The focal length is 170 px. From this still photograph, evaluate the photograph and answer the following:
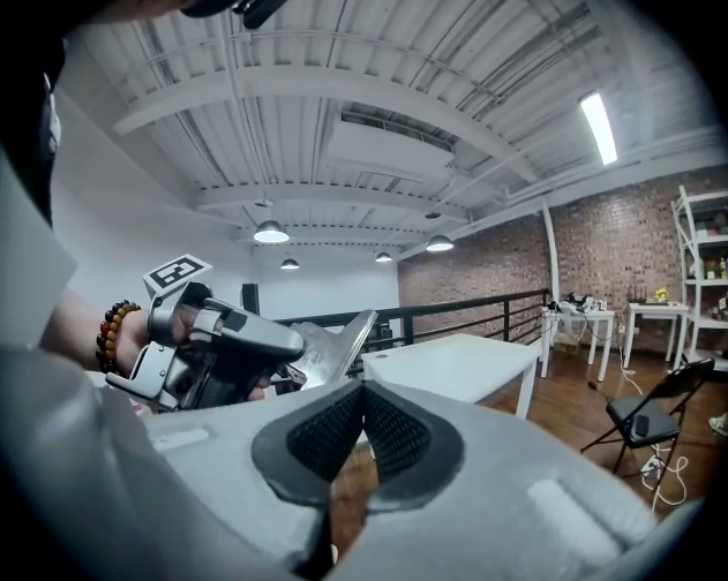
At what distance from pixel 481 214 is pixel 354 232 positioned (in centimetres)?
341.4

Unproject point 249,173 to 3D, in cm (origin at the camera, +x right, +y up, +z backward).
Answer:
(-175.3, 181.1, -212.2)

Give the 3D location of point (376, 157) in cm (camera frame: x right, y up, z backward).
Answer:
(14.7, 159.3, -179.3)

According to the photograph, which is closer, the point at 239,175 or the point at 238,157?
the point at 238,157

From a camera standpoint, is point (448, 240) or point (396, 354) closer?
point (396, 354)

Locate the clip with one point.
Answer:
[338,341]

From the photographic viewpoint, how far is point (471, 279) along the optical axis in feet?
13.15

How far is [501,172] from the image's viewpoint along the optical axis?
218.3cm

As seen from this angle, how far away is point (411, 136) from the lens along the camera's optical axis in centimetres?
149.3

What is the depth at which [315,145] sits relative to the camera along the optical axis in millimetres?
1844

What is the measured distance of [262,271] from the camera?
5.61m

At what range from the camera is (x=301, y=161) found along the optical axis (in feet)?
6.94

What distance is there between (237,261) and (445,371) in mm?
5447

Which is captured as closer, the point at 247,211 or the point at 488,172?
the point at 488,172

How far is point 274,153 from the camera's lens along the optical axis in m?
1.86

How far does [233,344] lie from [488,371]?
0.84 m

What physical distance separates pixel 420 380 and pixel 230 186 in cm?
363.9

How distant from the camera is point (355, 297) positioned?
21.439 ft
